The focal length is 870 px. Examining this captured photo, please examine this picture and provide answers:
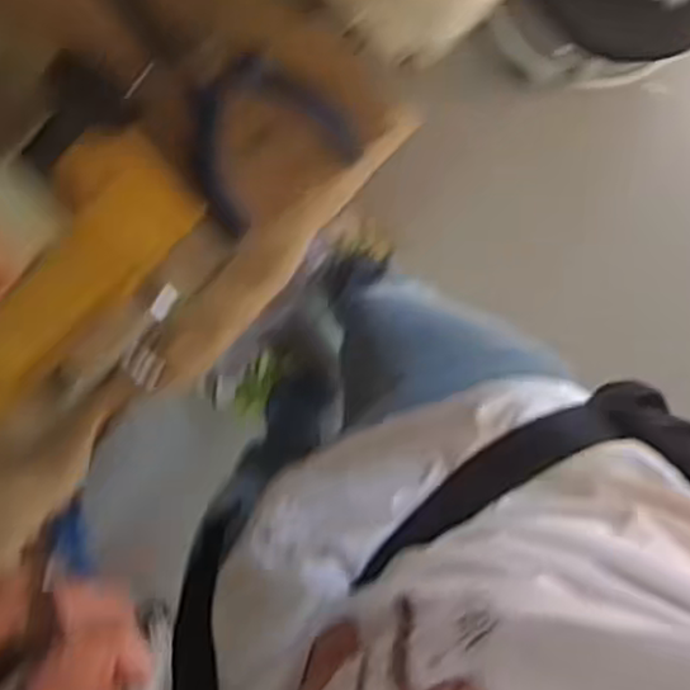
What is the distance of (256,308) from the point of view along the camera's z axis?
541mm

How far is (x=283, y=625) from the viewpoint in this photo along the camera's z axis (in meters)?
0.41

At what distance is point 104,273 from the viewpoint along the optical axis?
1.454ft

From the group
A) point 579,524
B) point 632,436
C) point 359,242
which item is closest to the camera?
point 579,524

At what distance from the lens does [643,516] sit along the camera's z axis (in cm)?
38.5

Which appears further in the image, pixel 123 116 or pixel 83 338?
pixel 83 338

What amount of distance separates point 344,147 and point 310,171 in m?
0.03

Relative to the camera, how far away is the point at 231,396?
1232mm

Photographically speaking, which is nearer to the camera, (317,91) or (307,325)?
(317,91)

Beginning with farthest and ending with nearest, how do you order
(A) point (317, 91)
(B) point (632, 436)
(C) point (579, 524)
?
(A) point (317, 91) → (B) point (632, 436) → (C) point (579, 524)

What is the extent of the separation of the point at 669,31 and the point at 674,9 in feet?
0.08

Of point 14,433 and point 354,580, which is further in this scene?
point 14,433

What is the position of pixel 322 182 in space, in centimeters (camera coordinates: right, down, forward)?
(-1.4, -9.9, 52.4)

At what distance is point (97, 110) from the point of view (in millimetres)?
404

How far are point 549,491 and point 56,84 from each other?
0.29 metres

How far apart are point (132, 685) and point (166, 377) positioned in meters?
0.31

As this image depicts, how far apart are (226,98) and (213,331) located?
0.465 feet

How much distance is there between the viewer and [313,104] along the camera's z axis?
0.51 m

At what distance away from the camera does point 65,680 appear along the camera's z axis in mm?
222

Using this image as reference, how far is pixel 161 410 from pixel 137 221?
834 millimetres

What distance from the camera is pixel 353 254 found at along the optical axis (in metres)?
1.19

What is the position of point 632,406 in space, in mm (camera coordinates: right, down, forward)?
(152, 31, 471)

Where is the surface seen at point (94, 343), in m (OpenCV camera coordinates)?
(-0.133, -0.002, 0.462)
